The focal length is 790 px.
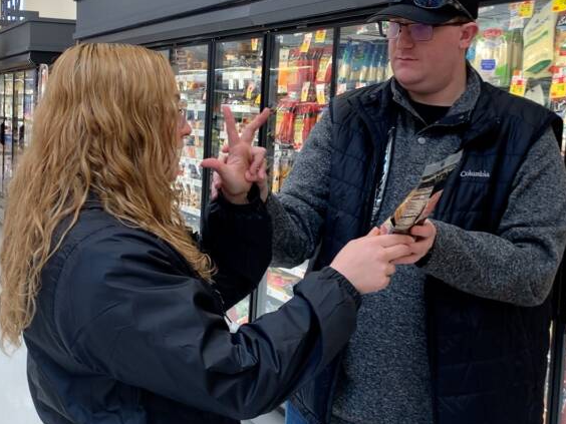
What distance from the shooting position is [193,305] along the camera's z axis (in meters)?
1.20

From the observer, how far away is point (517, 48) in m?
2.78

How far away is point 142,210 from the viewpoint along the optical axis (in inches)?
52.9

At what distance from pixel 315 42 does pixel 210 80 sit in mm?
932

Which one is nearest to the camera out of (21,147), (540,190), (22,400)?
(540,190)

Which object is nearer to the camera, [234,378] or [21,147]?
[234,378]

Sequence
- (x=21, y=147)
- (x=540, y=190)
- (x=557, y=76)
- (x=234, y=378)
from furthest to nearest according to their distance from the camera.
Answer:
(x=21, y=147) > (x=557, y=76) > (x=540, y=190) > (x=234, y=378)

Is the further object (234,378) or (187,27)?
(187,27)

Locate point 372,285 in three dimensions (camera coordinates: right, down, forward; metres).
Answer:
(0.15, 0.12, 1.30)

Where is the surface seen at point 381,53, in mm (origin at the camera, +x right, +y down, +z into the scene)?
(442, -709, 3480)

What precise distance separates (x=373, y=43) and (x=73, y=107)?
233 cm

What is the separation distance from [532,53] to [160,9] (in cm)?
292

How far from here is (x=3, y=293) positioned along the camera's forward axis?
1.46 metres

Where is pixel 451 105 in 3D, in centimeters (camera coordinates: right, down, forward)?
(36, -23, 167)

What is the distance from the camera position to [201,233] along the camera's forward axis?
1.78 metres

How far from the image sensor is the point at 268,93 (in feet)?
12.7

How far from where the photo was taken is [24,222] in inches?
53.6

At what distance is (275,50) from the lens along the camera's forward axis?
381cm

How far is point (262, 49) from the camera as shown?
151 inches

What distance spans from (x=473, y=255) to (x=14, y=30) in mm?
8523

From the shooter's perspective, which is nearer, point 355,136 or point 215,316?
point 215,316

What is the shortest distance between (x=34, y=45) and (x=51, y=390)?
24.6 feet

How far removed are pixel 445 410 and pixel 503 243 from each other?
34 centimetres
